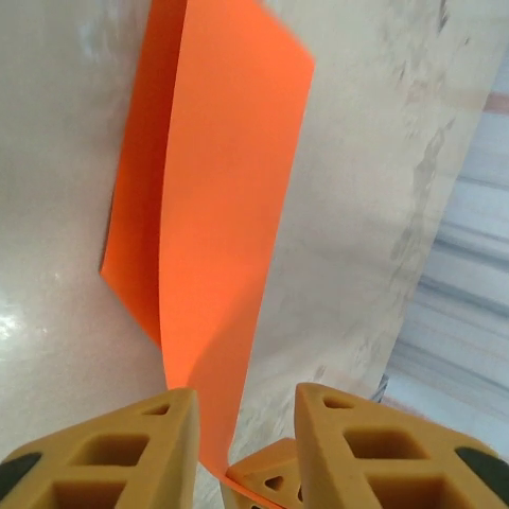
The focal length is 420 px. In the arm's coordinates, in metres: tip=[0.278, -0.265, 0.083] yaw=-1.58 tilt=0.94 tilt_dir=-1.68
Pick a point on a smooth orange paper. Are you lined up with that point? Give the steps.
Smooth orange paper: at (224, 79)
Where the gripper would land if lowered vertically: (67, 295)
Gap right in the image ≈ 0.070 m
Gap up in the image ≈ 0.056 m
Image right, in the arm's axes = (cos(yaw), sin(yaw)) = (cos(-1.58), sin(-1.58)) = (-0.009, -1.000)
Image up, in the arm's axes = (-sin(yaw), cos(yaw)) = (1.000, -0.009)
Move = gap right × image right + gap up × image up = 0.070 × (-0.009, -1.000) + 0.056 × (1.000, -0.009) = (0.055, -0.071) m
New position = tip + move = (0.278, -0.265) + (0.055, -0.071) = (0.333, -0.336) m
Distance to move = √(0.055² + (-0.071)²) = 0.090 m
Lined up (within 0.02 m)? 0.090 ≥ 0.02, so no
